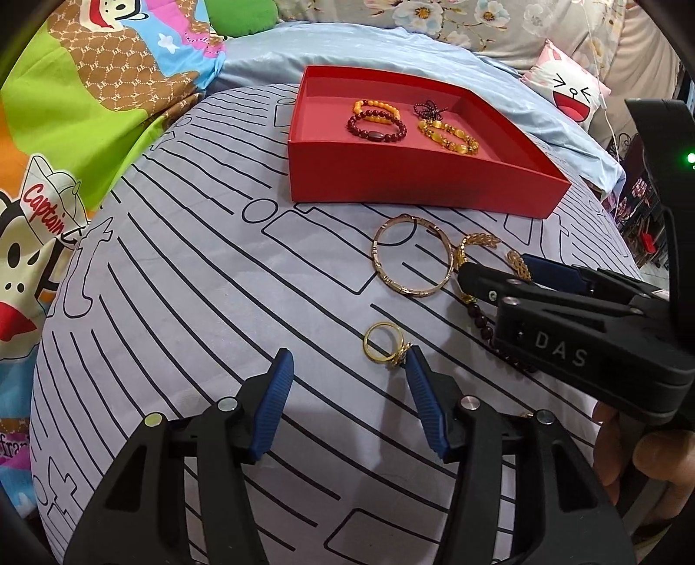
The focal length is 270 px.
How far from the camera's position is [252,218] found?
17.2cm

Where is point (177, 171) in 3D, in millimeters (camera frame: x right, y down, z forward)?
(-158, -104, 196)

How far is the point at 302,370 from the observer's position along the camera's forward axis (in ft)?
0.410

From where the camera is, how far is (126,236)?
6.00 inches

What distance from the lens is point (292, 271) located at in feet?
0.503

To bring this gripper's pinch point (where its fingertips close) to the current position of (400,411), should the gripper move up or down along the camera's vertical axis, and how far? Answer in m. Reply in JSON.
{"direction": "down", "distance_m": 0.029}

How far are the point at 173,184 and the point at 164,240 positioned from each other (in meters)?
0.068

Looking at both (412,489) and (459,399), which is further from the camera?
(412,489)

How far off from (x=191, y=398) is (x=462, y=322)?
156mm

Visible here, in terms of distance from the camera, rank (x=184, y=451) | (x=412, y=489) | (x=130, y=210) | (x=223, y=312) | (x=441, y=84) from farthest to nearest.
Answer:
1. (x=441, y=84)
2. (x=130, y=210)
3. (x=223, y=312)
4. (x=412, y=489)
5. (x=184, y=451)

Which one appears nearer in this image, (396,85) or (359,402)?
(359,402)

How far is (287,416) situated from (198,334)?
0.213 feet

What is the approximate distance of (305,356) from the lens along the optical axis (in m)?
0.129

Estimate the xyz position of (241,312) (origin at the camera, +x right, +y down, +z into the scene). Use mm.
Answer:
(-58, 16, 137)

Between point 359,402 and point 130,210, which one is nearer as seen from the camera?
point 359,402

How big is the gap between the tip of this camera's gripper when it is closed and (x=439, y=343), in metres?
0.052

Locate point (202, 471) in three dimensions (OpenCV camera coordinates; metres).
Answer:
(-0.036, 0.047, 0.047)

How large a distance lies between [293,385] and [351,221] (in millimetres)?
111

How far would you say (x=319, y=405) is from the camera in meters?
0.117

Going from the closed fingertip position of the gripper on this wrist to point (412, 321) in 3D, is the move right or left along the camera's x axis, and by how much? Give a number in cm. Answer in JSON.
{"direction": "right", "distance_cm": 3.6}

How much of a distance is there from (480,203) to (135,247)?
26.8 centimetres

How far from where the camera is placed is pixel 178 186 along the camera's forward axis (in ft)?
0.609

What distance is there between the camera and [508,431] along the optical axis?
0.205 ft

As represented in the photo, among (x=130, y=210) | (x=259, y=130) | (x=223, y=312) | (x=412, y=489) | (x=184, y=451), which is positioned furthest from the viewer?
(x=259, y=130)

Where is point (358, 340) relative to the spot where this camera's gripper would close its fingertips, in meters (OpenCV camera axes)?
(0.006, -0.005, 0.006)

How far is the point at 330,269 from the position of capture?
15.7cm

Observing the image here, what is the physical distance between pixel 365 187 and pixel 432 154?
0.166 ft
